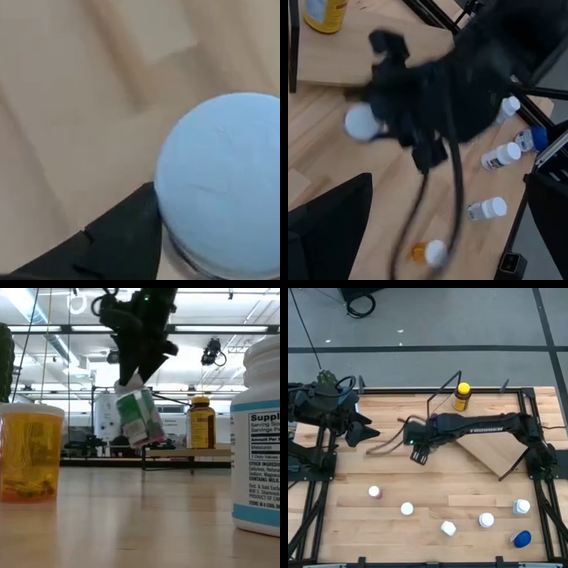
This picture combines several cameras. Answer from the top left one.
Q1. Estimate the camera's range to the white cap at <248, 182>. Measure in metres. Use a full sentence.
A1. Along the camera's viewing axis, the white cap at <248, 182> is 0.092 m out.

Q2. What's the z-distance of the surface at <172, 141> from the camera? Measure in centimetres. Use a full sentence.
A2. The depth of the surface at <172, 141> is 10.1 cm.

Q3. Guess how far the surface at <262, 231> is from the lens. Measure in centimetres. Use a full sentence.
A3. The surface at <262, 231> sits 8.7 cm from the camera.

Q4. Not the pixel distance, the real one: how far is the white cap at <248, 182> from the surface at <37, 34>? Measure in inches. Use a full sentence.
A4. In the real scene, the white cap at <248, 182> and the surface at <37, 34> are separated by 8.5 in, point to point.

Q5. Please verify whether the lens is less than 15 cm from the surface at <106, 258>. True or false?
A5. True

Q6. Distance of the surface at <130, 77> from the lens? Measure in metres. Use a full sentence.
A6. Along the camera's viewing axis, the surface at <130, 77> is 0.262 m out.

